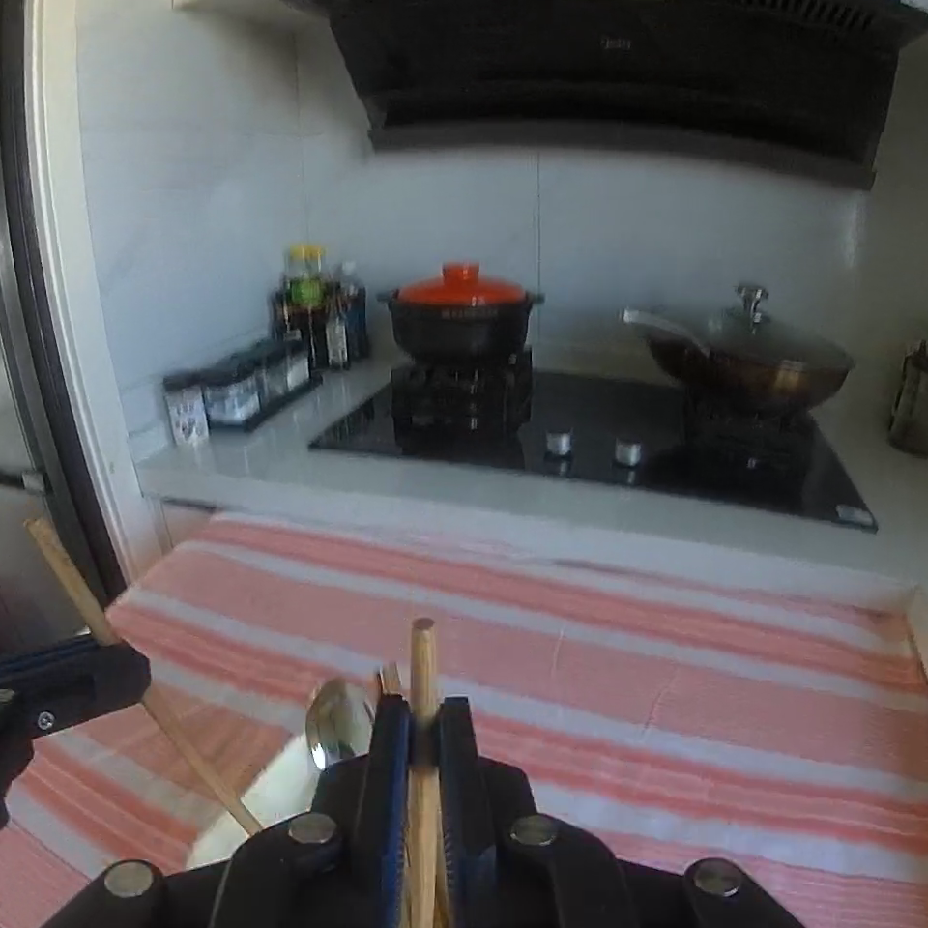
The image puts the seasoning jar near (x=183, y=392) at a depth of 0.78 meters.
